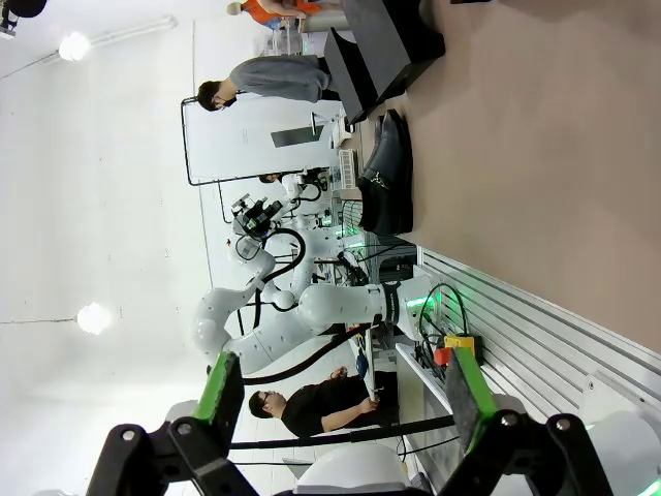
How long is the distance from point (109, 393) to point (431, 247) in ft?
15.802

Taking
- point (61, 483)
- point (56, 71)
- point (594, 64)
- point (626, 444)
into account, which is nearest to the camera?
point (594, 64)

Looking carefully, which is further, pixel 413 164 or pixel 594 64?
pixel 413 164

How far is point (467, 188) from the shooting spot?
0.512 metres

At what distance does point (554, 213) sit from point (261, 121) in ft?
15.244

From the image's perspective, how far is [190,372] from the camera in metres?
4.560

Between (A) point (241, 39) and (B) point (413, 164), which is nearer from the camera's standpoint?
(B) point (413, 164)

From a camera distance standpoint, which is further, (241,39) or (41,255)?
(241,39)

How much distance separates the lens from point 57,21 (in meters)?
3.326

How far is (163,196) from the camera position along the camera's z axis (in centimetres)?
474.4

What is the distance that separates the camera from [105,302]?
464.5 centimetres

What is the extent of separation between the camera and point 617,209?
23.6 cm

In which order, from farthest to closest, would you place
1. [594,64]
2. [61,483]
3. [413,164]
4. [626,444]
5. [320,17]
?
1. [320,17]
2. [61,483]
3. [413,164]
4. [626,444]
5. [594,64]

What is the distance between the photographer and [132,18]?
418.1 centimetres

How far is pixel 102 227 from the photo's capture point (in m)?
4.552

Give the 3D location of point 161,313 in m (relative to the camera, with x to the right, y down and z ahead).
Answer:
(-2.414, 0.821, 4.893)

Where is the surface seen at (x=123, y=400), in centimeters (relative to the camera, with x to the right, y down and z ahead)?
(-255.7, 177.6, 385.8)

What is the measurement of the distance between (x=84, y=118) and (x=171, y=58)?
156.0cm

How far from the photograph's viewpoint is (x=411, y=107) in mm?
705

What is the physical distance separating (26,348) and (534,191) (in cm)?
623.0

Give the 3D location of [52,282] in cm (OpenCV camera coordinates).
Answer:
(-404.1, 38.8, 433.0)

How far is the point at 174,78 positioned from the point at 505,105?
5.478 m

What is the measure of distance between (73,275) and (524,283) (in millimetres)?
5653
